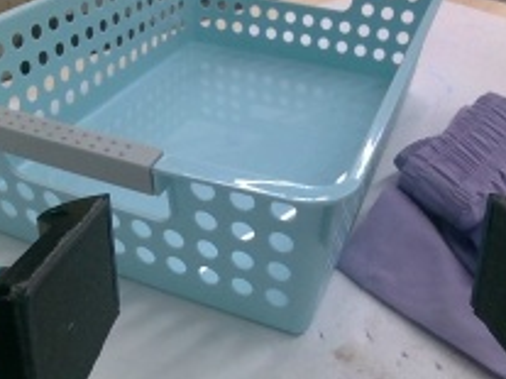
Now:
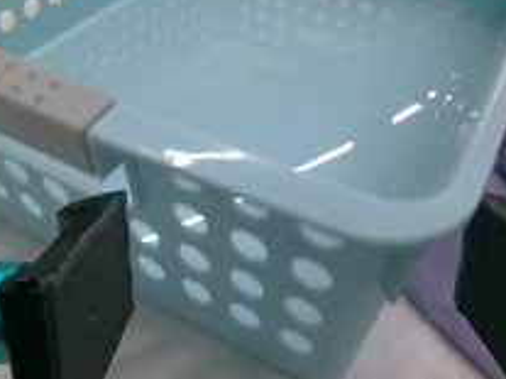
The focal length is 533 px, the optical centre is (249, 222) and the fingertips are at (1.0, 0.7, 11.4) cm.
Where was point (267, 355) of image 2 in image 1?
[259, 317]
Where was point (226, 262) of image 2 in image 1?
[228, 248]
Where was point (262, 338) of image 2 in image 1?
[255, 302]
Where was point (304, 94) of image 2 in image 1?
[261, 152]
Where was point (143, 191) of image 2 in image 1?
[176, 207]
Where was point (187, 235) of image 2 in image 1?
[202, 233]
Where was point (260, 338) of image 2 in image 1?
[253, 303]
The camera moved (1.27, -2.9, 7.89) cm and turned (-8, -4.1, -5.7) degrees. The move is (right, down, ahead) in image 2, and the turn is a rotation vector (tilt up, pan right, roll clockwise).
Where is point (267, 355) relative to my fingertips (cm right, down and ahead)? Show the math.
Same point in image 1: (259, 317)
Lens distortion: small
Without the rotation = (259, 317) rotated by (8, 4.1, 5.7) degrees = (291, 244)
Parallax in y = 244 − 355 = -111 px
Pixels from centre = 244 − 222 = 22 px
Depth = (focal length × move down − pixels from centre × move ahead) / parallax = (533 × (-2.9) − 22 × 7.89) / (-111) = (-1545.7 − 173.58) / (-111) = -1719.28 / (-111) = 15.5 cm
Right of the camera = (x − centre x) × depth / focal length = (267 − 249) × 15.5 / 533 = 0.5 cm
Down from the camera = (y − centre y) × depth / focal length = (355 − 222) × 15.5 / 533 = 3.9 cm
From the fingertips = (right, down, depth) − fingertips = (0.5, 3.9, 15.5) − (1.0, 0.7, 11.4) = (-0.5, 3.2, 4.1) cm
Would the fingertips close on that exact spot? no
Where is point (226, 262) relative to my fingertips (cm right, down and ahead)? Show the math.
Same point in image 1: (228, 248)
Lens distortion: small
Without the rotation = (228, 248) rotated by (8, 4.1, 5.7) degrees = (267, 173)
Parallax in y = 173 − 262 = -89 px
Pixels from centre = 173 − 222 = -49 px
Depth = (focal length × move down − pixels from centre × move ahead) / parallax = (533 × (-2.9) − (-49) × 7.89) / (-89) = (-1545.7 − (-386.61)) / (-89) = -1159.09 / (-89) = 13.0 cm
Right of the camera = (x − centre x) × depth / focal length = (226 − 249) × 13.0 / 533 = -0.6 cm
Down from the camera = (y − centre y) × depth / focal length = (262 − 222) × 13.0 / 533 = 1.0 cm
From the fingertips = (right, down, depth) − fingertips = (-0.6, 1.0, 13.0) − (1.0, 0.7, 11.4) = (-1.6, 0.3, 1.6) cm
Would the fingertips close on that exact spot? no
